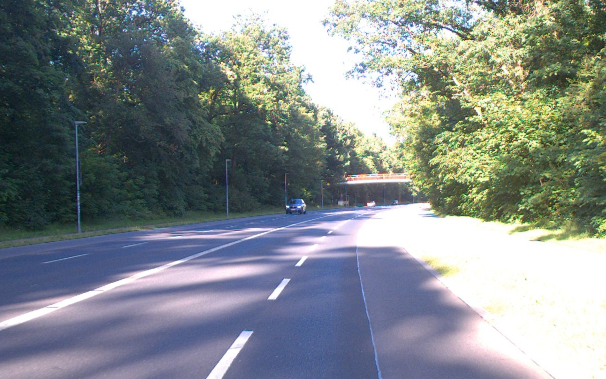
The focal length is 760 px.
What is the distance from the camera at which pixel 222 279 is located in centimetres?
1500

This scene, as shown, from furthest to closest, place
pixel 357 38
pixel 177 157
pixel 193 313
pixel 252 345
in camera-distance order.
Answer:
pixel 177 157 > pixel 357 38 > pixel 193 313 > pixel 252 345

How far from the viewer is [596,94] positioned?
3122 centimetres

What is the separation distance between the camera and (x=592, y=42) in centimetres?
3749

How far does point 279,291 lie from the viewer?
42.3ft

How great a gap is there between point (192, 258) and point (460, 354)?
13.4 metres

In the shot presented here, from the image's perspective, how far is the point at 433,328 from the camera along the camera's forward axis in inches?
369

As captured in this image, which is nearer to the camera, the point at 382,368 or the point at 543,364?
the point at 382,368

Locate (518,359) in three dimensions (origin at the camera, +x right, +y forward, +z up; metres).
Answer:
(2.19, 7.54, -1.65)

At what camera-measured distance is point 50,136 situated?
127ft

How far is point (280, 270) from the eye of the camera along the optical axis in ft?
54.9

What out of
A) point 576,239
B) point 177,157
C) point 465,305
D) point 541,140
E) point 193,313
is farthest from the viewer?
point 177,157

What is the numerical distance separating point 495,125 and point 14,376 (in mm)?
31051

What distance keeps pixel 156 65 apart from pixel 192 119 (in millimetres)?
9250

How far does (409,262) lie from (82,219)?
108ft

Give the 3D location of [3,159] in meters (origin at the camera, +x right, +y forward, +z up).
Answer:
(-14.08, 36.89, 1.33)

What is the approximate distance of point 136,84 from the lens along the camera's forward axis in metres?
65.3

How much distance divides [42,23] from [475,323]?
34.8 m

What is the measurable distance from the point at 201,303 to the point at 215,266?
6405 millimetres

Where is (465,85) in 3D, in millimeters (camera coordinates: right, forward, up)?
(10754, 49817, 6597)

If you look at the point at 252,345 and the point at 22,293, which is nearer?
the point at 252,345

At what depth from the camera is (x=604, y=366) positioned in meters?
6.95

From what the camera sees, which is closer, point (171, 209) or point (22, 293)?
point (22, 293)
